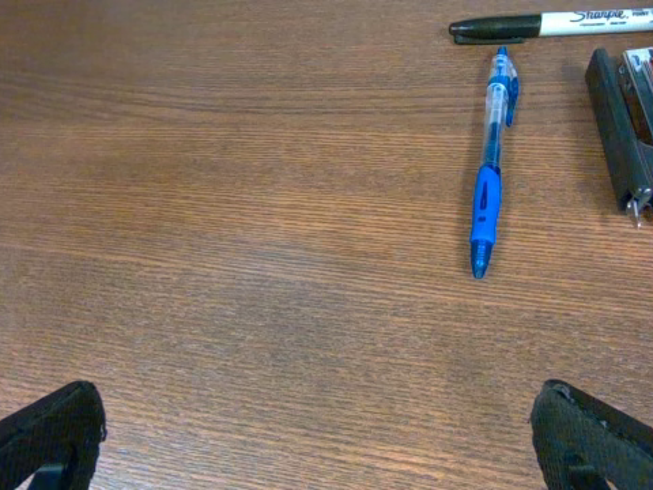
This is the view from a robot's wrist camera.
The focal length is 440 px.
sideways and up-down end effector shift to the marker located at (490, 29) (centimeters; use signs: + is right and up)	[10, 7]
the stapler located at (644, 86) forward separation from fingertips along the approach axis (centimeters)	15
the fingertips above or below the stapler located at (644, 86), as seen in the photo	below
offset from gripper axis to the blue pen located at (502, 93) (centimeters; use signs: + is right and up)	[9, 4]
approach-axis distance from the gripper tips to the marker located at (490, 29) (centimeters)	22
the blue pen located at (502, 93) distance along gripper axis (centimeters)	17
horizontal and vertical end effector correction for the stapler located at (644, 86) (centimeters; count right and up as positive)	[15, 5]
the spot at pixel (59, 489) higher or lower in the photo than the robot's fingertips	lower
